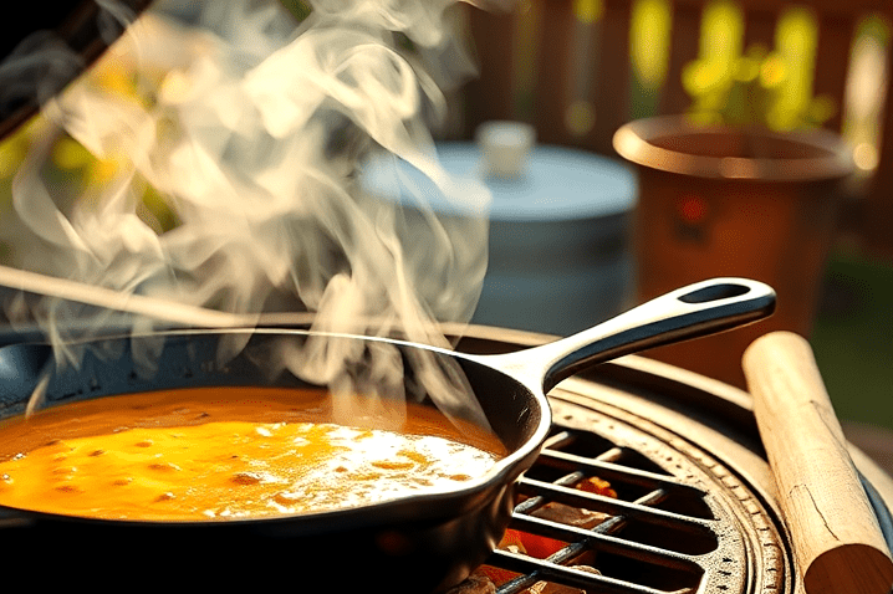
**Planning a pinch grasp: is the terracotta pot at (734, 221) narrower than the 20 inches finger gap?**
yes

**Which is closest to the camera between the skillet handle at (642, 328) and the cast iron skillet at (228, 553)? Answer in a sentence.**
Depth-wise, of the skillet handle at (642, 328) and the cast iron skillet at (228, 553), the nearer is the cast iron skillet.

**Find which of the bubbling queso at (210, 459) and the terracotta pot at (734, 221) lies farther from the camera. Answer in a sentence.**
Of the bubbling queso at (210, 459) and the terracotta pot at (734, 221), the more distant from the viewpoint is the terracotta pot.

